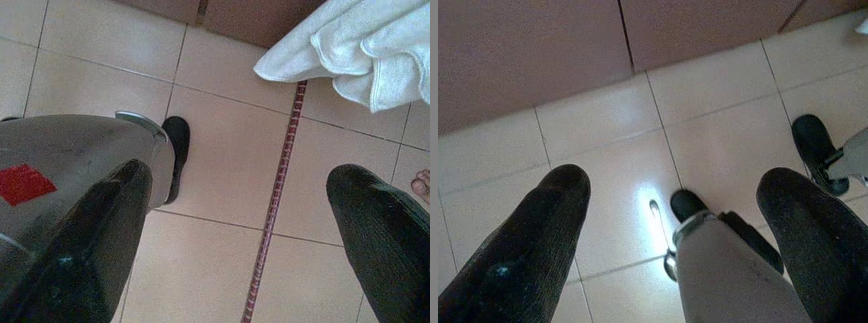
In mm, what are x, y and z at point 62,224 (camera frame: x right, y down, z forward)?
(-35, 15, 62)

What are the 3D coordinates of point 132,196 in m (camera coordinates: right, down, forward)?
(-0.024, 0.011, 0.079)

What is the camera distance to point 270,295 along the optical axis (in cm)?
67.3

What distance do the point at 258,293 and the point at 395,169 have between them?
0.47m

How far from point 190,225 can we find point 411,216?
1.954 feet

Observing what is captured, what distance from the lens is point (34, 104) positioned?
1.861 feet

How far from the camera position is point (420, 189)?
2.179ft

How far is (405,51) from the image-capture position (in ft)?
0.81

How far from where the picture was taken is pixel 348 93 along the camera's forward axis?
33.8 centimetres

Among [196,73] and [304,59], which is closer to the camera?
[304,59]

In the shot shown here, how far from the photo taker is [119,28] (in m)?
0.58

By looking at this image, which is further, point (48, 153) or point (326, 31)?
point (326, 31)

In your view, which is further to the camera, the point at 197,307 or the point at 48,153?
the point at 197,307

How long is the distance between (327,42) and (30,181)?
11.97 inches

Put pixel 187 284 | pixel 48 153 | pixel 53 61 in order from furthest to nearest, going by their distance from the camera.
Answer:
pixel 187 284, pixel 53 61, pixel 48 153

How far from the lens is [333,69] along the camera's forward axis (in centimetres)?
31.4

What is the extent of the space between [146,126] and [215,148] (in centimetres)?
32.8

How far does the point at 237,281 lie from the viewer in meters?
0.66

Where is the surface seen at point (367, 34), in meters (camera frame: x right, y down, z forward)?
(0.146, -0.118, 0.255)

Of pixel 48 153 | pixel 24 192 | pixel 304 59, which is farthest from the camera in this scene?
pixel 304 59

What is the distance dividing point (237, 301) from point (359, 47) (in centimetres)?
61.6

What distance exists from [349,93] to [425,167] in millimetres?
537

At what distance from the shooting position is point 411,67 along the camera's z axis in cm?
24.9
